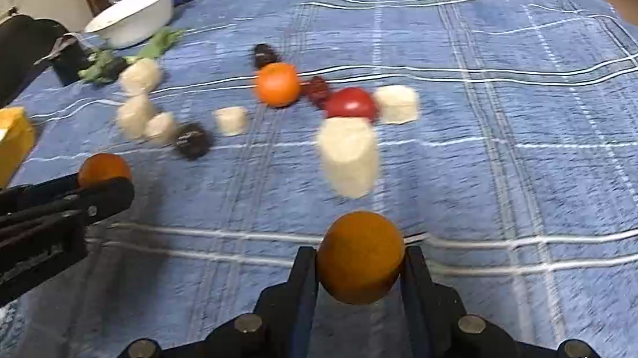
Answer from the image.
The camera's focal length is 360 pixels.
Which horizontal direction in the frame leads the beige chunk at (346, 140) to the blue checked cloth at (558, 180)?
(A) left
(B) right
(B)
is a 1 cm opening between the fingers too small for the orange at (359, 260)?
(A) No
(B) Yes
(B)
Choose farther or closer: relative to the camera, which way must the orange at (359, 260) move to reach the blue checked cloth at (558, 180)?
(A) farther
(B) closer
(A)
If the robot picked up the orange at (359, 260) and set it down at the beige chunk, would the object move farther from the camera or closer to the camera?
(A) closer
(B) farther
(B)
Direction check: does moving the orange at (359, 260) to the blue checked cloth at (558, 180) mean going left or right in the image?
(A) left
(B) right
(B)
